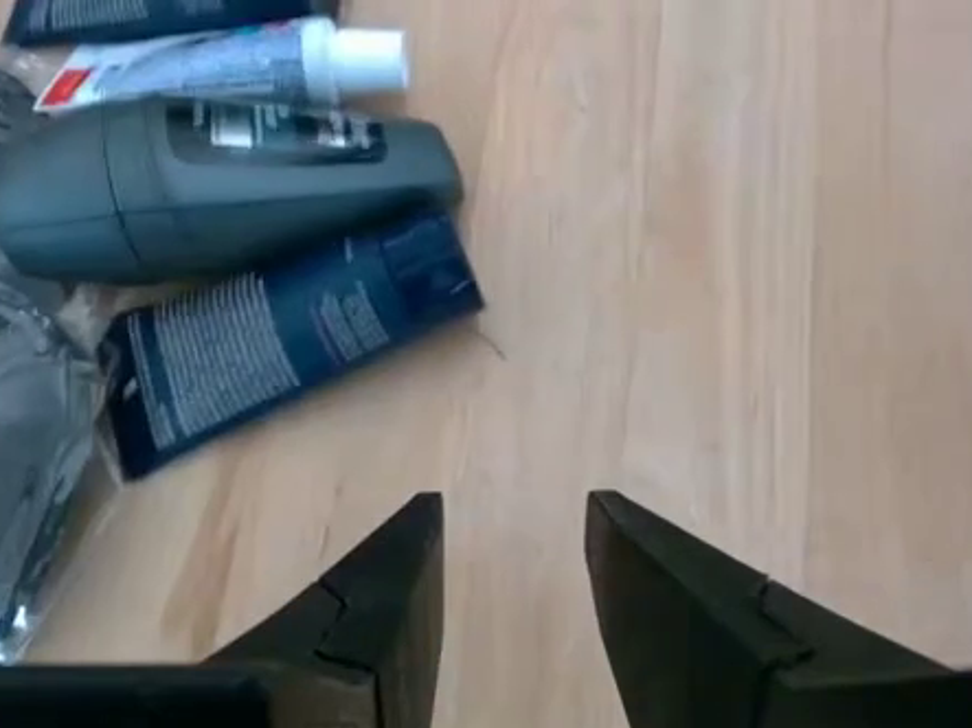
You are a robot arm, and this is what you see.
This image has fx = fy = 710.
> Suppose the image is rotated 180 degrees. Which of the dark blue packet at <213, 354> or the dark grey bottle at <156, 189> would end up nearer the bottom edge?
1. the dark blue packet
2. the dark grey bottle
2.
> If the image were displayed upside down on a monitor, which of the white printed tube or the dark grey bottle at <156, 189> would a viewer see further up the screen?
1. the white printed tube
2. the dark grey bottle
2.
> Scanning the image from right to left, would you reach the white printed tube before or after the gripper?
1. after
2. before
1.
